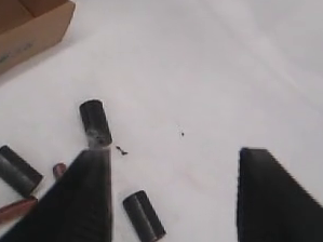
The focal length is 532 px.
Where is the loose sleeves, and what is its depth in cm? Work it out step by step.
Location: (144, 216)
Opposite edges: (131, 195), (155, 241)
Apparent size = √((155 - 131)² + (241 - 195)²) = 52 px
Physical size ≈ 3.4 cm
Depth = focal length × physical size / apparent size = 532 × 3.4 / 52 = 34.8 cm
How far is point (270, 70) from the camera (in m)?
0.509
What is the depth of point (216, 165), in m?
0.424
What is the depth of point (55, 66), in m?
0.419
